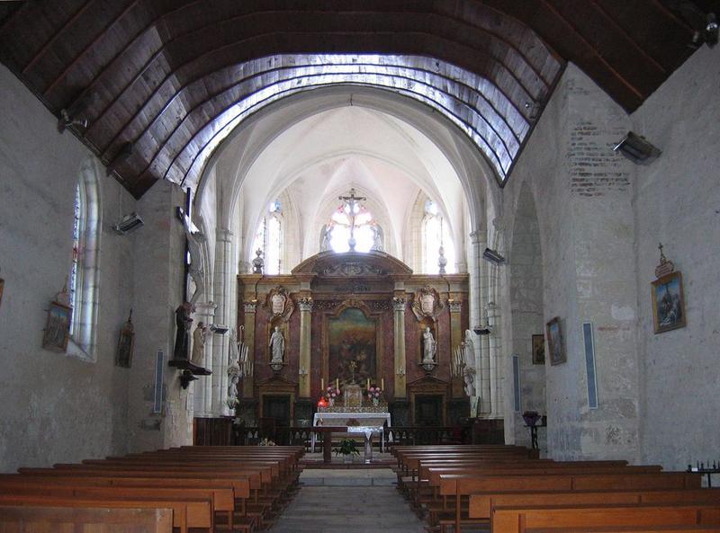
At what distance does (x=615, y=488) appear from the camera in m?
6.79

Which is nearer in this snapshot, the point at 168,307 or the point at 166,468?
the point at 166,468

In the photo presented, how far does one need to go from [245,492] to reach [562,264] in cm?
660

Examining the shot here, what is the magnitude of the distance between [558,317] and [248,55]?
23.6ft

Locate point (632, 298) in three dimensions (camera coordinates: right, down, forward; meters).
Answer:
(3.75, 0.45, 10.94)

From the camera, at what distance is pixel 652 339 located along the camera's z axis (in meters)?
10.3

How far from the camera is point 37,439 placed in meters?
10.7

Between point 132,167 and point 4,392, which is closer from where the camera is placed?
point 4,392

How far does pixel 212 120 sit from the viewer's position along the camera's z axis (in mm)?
16203

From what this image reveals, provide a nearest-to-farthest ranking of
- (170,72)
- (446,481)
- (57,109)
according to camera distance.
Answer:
(446,481) < (57,109) < (170,72)

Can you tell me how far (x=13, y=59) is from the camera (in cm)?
984

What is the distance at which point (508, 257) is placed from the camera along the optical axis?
16.0 metres

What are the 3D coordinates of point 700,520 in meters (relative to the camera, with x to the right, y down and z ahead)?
(2.10, 1.57, 4.91)

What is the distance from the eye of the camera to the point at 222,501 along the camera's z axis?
20.7ft

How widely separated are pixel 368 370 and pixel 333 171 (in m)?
8.04

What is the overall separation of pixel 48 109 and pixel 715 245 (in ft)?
28.7

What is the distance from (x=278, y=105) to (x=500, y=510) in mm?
14745

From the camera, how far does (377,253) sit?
2742cm

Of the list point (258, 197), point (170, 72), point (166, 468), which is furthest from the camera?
point (258, 197)

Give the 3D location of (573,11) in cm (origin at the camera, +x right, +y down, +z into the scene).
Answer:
(287, -343, 1066)

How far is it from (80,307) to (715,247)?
9.63m

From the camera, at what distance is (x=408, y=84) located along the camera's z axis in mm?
17594

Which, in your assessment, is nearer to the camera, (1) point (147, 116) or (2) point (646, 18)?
(2) point (646, 18)
